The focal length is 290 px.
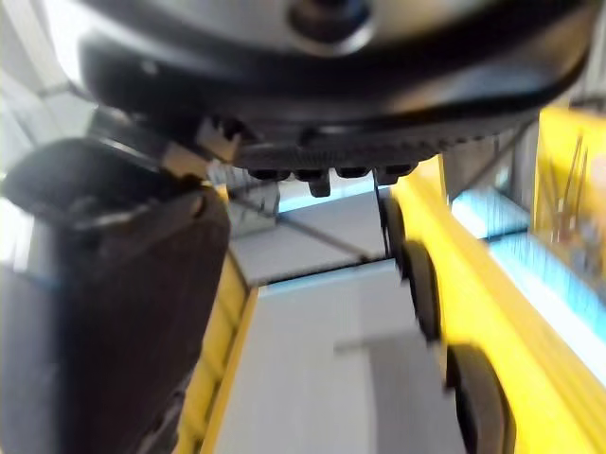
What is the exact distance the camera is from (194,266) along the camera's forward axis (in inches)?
2.58

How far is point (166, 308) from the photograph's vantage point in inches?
2.43

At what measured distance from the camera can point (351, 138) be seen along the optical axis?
2.45 inches

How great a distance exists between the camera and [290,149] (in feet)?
0.230

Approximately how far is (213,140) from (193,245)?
0.079ft

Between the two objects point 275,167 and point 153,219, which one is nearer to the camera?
point 153,219

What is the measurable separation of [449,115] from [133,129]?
2.44 inches

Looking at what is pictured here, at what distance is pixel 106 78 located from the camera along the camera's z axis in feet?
0.157

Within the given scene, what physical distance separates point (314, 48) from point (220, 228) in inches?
1.76

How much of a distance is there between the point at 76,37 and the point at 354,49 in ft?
0.145

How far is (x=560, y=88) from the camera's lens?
5.2cm

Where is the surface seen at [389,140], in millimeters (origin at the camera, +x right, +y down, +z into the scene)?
(18, -21, 63)

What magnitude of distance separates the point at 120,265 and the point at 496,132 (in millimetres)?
78

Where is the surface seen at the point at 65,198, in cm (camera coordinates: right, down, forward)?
(-3.7, -0.6, 4.2)

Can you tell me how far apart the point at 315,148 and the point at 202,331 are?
0.058m

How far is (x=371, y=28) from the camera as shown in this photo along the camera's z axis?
0.141ft

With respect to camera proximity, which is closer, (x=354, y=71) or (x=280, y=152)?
(x=354, y=71)

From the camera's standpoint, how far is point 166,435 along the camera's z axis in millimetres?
76

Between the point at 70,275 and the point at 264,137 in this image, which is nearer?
the point at 70,275

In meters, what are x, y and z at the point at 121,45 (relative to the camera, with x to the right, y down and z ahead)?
(-0.030, -0.030, 0.044)

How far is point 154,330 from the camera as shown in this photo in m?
0.061
